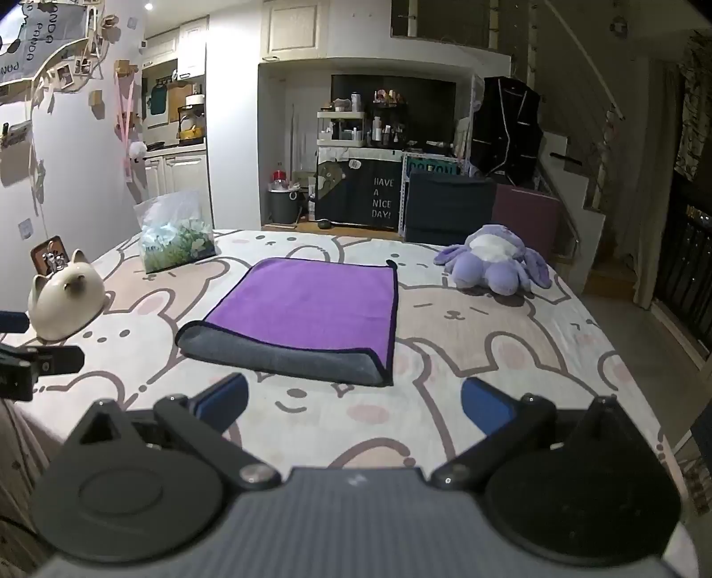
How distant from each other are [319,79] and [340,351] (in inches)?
96.96

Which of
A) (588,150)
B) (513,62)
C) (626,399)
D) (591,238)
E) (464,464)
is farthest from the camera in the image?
(591,238)

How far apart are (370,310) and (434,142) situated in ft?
7.054

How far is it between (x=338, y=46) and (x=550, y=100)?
140.7 centimetres

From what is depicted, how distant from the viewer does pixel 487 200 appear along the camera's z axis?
4.125ft

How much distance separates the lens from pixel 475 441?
31.2 cm

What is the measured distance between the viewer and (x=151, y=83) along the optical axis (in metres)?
2.209

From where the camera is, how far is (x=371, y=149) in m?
2.041

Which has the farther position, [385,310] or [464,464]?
[385,310]

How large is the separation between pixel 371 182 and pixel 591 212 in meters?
1.613

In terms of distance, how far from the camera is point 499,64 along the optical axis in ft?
4.961

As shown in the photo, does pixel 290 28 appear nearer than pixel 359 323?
No

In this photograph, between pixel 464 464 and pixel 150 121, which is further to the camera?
pixel 150 121

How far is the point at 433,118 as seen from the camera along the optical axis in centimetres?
213.5

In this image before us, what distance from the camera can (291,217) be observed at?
236.4cm

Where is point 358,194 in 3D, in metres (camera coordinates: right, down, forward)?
(0.018, -0.741, 2.218)

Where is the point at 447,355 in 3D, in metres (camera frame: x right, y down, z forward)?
(0.125, 0.073, 0.436)

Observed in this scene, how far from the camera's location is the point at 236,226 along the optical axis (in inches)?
93.41

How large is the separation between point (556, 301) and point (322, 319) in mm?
458

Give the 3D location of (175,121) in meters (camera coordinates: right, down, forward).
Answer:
(-1.648, -1.648, 2.371)

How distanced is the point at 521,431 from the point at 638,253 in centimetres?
311.6

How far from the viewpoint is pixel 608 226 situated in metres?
2.219

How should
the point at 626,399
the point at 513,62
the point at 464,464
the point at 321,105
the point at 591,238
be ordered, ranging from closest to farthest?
the point at 464,464
the point at 626,399
the point at 513,62
the point at 591,238
the point at 321,105
